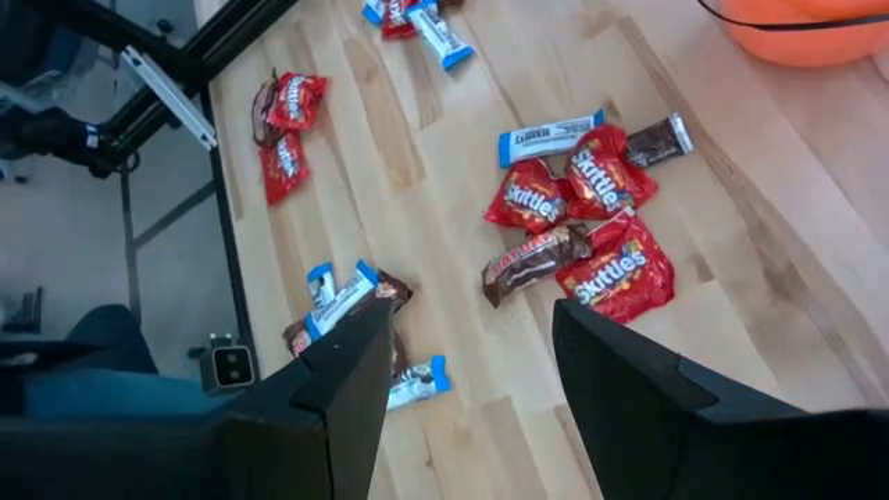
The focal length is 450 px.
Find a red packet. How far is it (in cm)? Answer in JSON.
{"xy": [613, 186], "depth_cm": 33.1}
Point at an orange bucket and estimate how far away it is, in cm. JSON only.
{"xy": [825, 32], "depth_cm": 24.2}
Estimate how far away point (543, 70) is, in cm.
40.1
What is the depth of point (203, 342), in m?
1.804
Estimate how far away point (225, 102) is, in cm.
63.2
